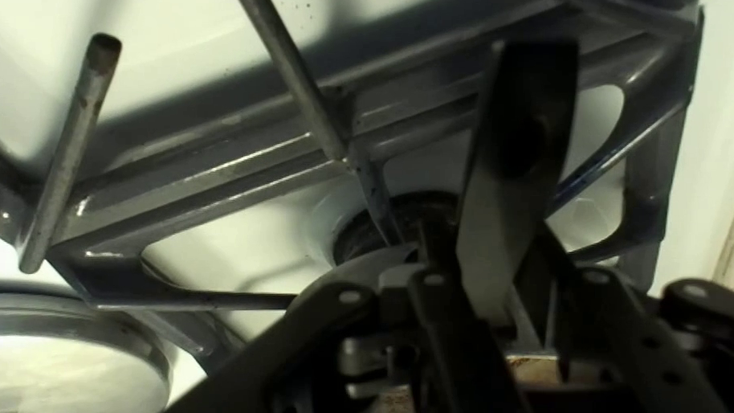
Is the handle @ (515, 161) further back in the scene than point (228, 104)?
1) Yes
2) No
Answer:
2) No
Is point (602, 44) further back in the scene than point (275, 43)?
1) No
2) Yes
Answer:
2) Yes
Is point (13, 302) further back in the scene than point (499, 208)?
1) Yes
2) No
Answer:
1) Yes
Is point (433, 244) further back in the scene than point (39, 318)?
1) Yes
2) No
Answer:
2) No
